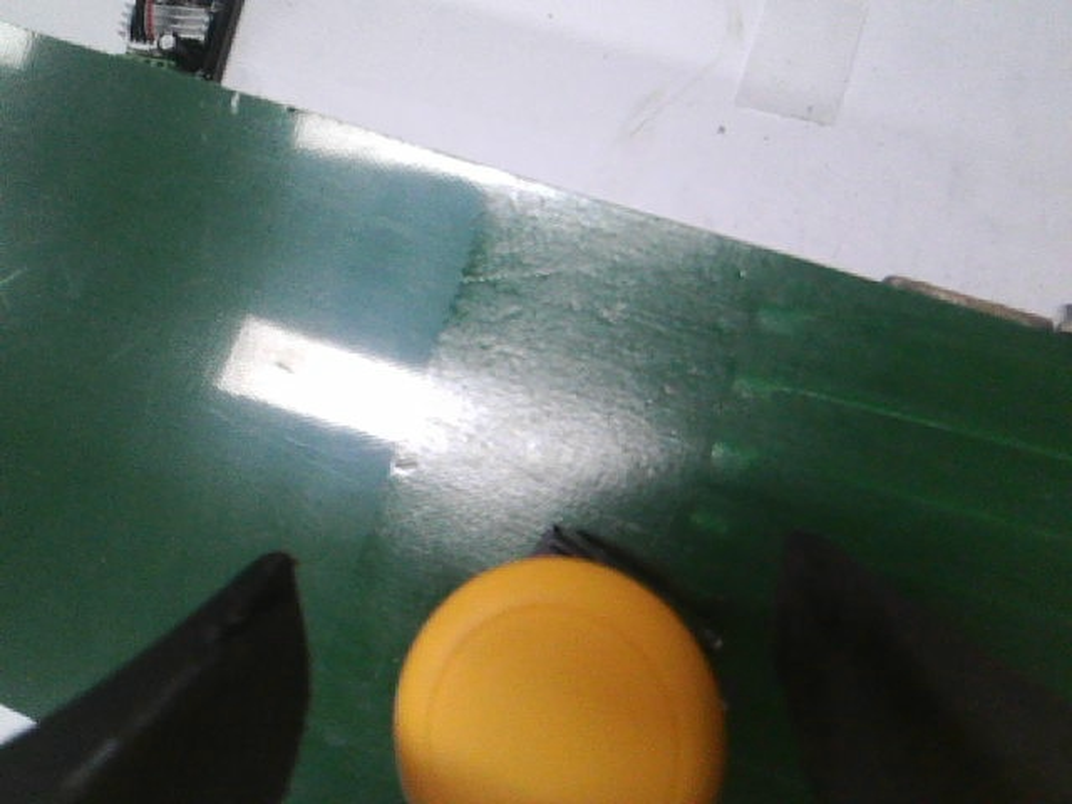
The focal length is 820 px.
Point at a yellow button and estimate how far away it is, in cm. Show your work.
Position in the image: (556, 685)
Opposite edges: (401, 680), (714, 680)
Span in the image = 714 − 401 = 313 px
Real span ≈ 3.8 cm
Depth = focal length × real span / span in the image = 820 × 3.8 / 313 = 10.0 cm
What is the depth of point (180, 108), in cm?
19.9
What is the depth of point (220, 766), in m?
0.088
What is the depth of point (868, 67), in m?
0.253
